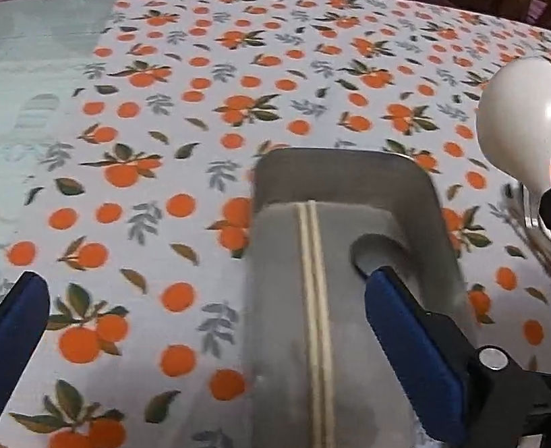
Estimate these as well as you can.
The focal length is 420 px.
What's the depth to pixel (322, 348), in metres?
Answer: 0.24 metres
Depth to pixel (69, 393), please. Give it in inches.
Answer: 8 inches
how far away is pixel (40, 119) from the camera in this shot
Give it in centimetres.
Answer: 34 centimetres
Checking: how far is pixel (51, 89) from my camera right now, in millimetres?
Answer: 372 millimetres
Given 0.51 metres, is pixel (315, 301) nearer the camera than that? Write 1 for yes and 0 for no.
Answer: 1
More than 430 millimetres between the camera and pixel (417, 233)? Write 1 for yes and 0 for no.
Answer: 0
